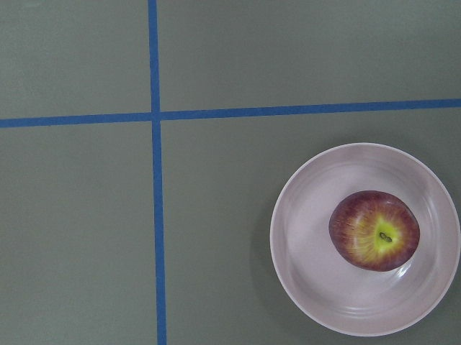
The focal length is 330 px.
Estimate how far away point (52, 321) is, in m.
0.37
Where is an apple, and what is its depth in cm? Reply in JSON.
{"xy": [374, 231], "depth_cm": 30.7}
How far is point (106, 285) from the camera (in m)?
0.38
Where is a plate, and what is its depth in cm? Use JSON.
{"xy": [302, 215], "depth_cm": 37.3}
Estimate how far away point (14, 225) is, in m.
0.38
